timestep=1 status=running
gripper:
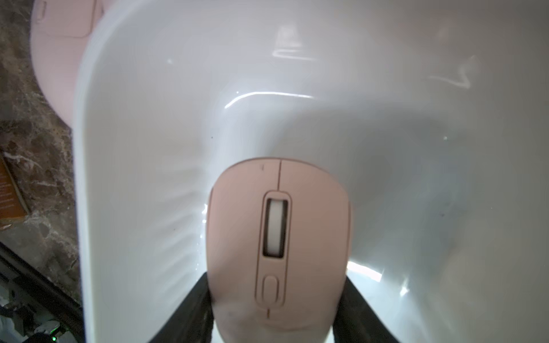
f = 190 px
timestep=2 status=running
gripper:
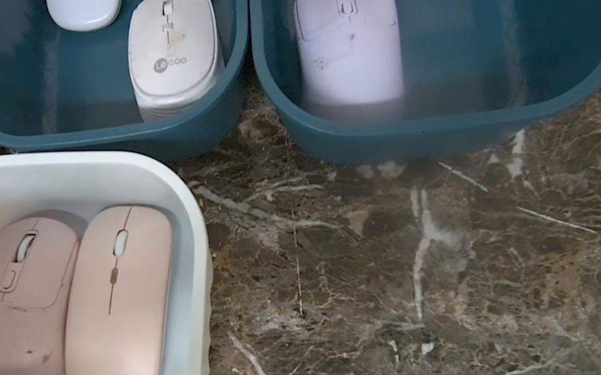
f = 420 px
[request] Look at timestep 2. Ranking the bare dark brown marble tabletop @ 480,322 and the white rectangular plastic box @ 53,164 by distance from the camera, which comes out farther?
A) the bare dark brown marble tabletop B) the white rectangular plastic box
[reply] A
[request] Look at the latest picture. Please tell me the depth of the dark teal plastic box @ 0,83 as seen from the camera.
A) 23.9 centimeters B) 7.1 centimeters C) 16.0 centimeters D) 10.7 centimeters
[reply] A
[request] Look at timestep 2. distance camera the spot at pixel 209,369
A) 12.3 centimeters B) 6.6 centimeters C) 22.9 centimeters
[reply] C
